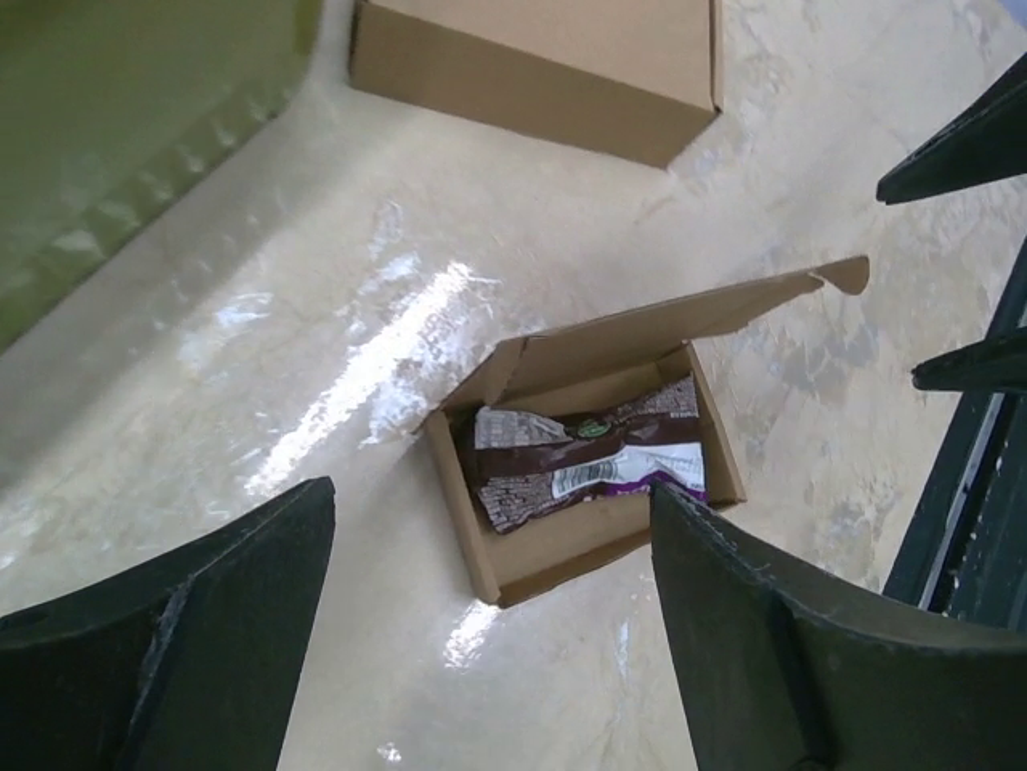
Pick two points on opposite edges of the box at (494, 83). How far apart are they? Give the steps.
Real span: about 18.4 cm
Edge pixels: (352, 83), (719, 83)
Apparent span = 719 - 352 = 367 px
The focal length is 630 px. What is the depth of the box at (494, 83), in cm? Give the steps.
Depth = focal length * real span / apparent span = 630 * 18.4 / 367 = 31.6 cm
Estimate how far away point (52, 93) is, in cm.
15.0
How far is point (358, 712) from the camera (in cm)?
24.5
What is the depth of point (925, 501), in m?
0.371
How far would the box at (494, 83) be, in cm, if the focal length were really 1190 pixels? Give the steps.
Depth = focal length * real span / apparent span = 1190 * 18.4 / 367 = 59.7 cm
